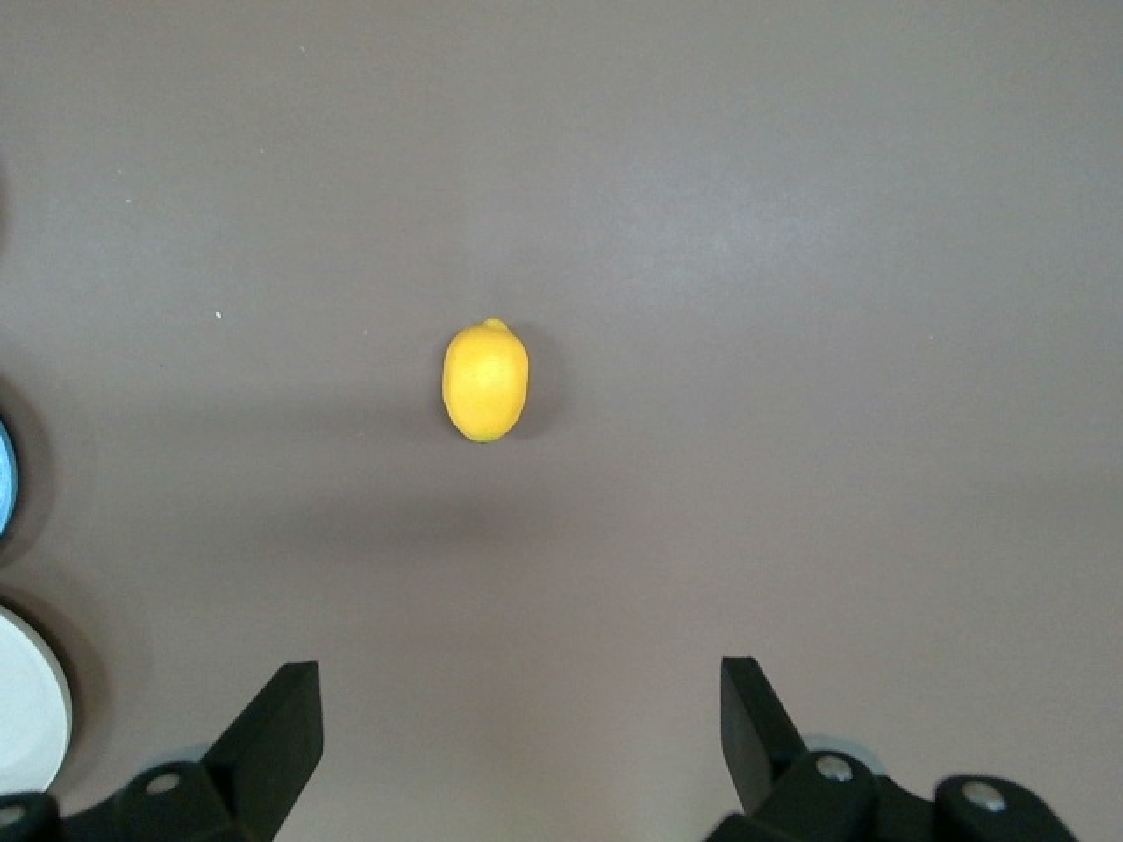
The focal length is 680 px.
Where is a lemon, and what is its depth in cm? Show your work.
Position in the image: (485, 358)
Opposite edges: (481, 441), (489, 319)
Size in pixels = √((489 - 481)² + (441 - 319)²) = 122 px
True size ≈ 9.1 cm
Distance from the camera = focal length × true size / size in pixels = 680 × 9.1 / 122 = 50.7 cm
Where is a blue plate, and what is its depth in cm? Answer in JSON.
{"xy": [9, 481], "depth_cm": 53.7}
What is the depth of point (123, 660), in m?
0.586
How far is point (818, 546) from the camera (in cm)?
55.3
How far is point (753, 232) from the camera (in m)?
0.512
